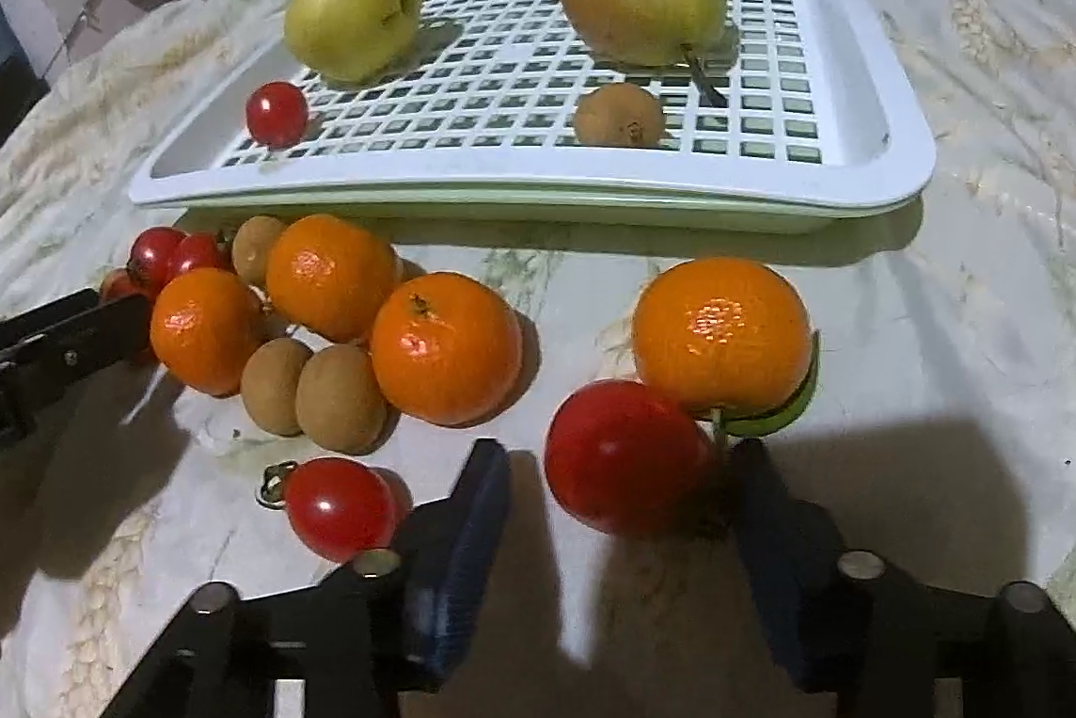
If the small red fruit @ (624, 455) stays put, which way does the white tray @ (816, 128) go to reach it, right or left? left
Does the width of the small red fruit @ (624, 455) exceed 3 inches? no
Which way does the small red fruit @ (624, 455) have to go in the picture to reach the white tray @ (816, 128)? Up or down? up
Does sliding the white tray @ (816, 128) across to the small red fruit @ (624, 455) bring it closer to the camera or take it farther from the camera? closer
